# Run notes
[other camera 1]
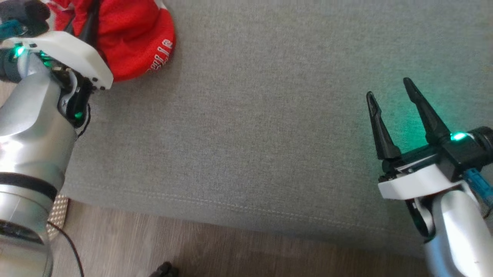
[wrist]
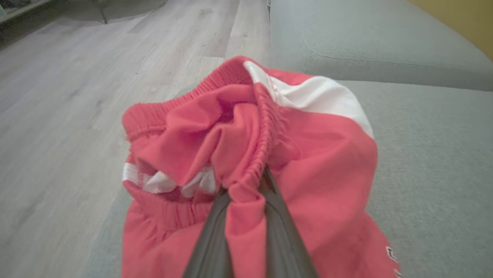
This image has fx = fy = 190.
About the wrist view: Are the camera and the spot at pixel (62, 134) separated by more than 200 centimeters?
No

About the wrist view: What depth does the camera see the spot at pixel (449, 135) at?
22.3 centimeters

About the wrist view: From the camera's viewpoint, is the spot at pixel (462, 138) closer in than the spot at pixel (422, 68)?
Yes

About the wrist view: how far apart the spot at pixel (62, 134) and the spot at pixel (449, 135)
110.2 centimeters

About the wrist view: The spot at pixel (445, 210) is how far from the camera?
16.0 centimeters

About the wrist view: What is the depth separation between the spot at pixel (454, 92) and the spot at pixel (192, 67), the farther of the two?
77.4 centimeters

